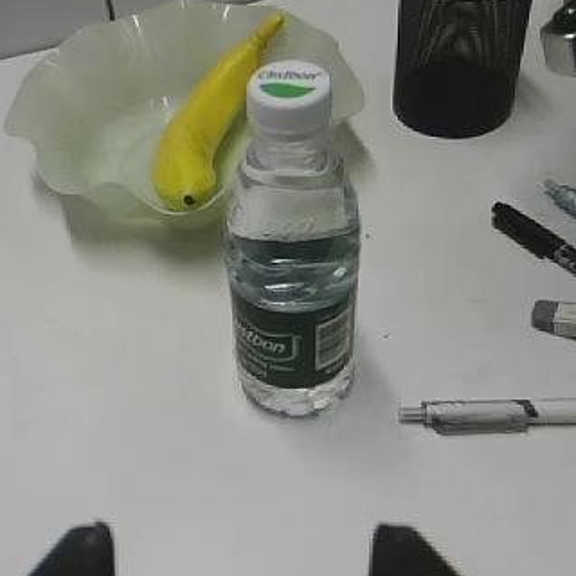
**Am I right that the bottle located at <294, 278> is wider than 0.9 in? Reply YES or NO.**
YES

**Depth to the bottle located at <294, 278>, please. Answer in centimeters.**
36.3 cm

